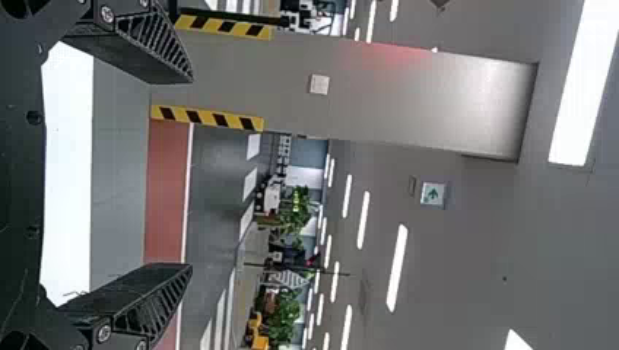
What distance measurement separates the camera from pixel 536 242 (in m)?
2.06

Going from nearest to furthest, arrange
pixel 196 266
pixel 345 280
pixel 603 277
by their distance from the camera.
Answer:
pixel 603 277, pixel 196 266, pixel 345 280

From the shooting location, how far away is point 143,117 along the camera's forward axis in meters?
2.15

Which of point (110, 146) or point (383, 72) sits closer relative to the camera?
point (110, 146)

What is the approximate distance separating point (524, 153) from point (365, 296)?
4564 mm

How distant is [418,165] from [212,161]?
9.013 feet

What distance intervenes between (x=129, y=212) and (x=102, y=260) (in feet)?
1.15

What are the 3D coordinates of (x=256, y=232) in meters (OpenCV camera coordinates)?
(-1.534, 1.687, 9.045)

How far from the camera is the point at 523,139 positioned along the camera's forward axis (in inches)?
90.15

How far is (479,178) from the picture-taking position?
9.142ft

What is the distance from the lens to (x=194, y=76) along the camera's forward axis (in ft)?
7.14

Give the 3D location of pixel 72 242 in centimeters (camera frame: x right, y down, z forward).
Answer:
(-35.4, 10.3, 46.6)

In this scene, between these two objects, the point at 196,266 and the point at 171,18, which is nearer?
the point at 171,18

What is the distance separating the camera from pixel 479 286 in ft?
8.59

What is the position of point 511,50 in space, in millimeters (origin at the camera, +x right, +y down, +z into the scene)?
(1634, -1003, 2533)

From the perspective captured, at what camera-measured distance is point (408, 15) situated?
5324 mm

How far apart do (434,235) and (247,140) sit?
441.1 centimetres

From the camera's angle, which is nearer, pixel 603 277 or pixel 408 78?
pixel 603 277

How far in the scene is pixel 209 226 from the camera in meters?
4.38

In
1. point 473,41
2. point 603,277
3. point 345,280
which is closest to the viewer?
point 603,277

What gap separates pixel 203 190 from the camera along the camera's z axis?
12.884 feet

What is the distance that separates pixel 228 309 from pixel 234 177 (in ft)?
9.11

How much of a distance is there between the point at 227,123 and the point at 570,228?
2248mm
